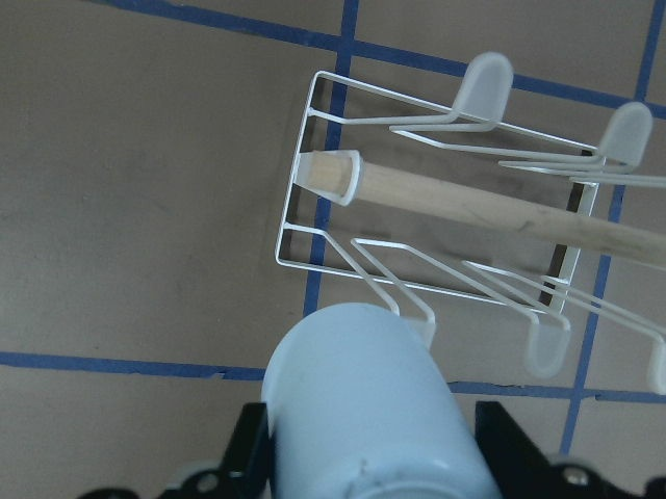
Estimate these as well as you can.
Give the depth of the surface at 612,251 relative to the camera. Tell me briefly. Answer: I'd say 19.2cm.
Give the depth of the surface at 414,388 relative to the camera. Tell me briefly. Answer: I'd say 13.9cm.
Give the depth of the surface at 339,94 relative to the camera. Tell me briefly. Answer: I'd say 33.3cm.
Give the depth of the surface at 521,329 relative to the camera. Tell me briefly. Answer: I'd say 39.2cm.
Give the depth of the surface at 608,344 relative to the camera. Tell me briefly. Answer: I'd say 41.0cm.
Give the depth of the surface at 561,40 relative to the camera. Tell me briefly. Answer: I'd say 35.7cm.
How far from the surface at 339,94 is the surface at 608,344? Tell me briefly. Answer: approx 30.6cm
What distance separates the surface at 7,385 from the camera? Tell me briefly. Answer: 32.5cm.
